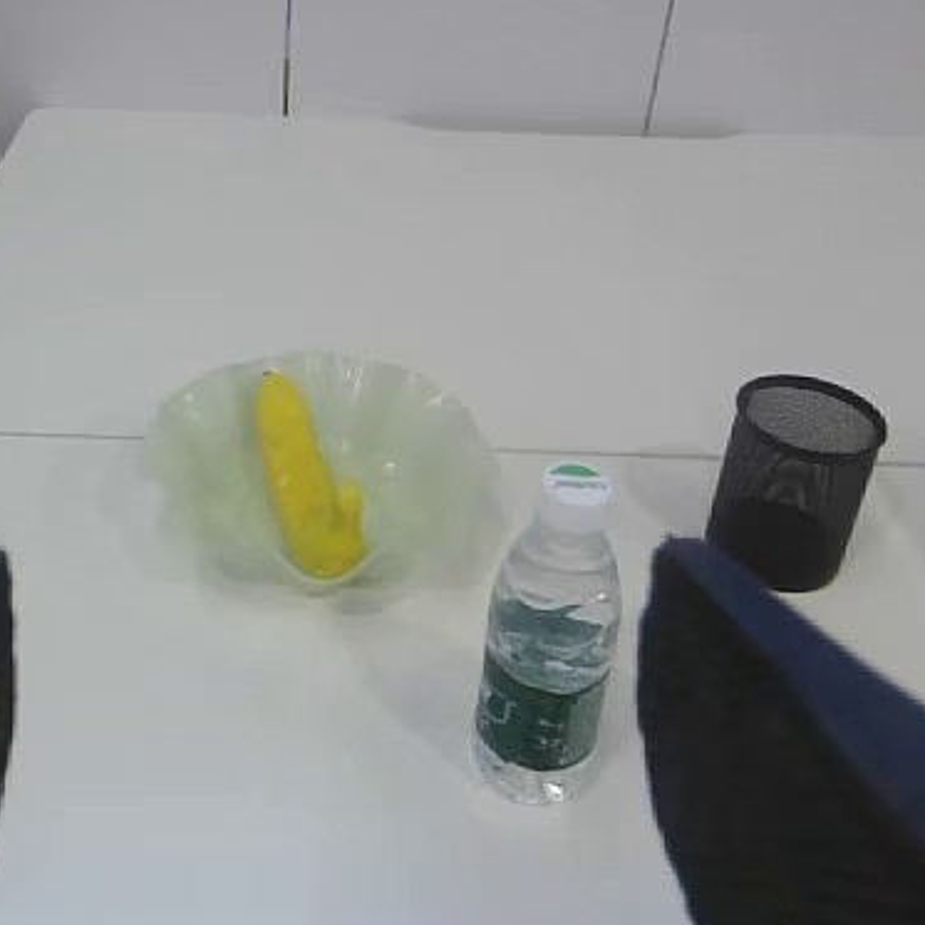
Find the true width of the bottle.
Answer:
about 58mm
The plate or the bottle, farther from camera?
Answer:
the plate
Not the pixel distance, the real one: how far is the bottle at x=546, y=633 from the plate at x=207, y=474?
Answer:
about 290mm
